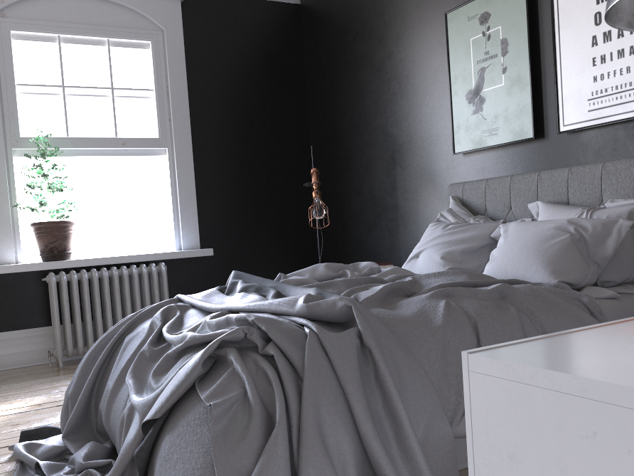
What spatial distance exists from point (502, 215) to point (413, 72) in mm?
1650

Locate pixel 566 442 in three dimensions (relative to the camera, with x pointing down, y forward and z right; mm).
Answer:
(193, 594, 235)

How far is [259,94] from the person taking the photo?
6662 millimetres

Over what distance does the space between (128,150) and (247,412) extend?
14.5ft

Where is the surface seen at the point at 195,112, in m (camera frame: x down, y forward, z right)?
(-1.25, 6.32, -1.21)

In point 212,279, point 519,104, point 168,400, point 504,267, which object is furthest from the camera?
point 212,279

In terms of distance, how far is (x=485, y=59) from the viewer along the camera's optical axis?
4.56 meters

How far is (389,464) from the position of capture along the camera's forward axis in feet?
6.47

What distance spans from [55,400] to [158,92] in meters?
3.09

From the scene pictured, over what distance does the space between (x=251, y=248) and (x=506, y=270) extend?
11.7 feet

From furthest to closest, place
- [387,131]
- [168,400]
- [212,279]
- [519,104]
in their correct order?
[212,279], [387,131], [519,104], [168,400]

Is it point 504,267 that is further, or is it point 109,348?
point 504,267

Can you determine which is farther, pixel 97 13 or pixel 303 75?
pixel 303 75

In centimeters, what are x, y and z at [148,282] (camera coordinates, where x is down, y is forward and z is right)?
(40, 565, -153)

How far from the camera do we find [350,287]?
339 centimetres

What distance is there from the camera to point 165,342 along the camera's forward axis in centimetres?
279

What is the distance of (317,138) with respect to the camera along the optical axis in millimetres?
6804

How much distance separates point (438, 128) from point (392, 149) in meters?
0.63

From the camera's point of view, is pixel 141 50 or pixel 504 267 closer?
pixel 504 267

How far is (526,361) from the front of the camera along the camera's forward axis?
647 millimetres

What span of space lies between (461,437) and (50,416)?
103 inches

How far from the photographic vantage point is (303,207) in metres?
6.89

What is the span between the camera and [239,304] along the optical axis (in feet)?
8.89
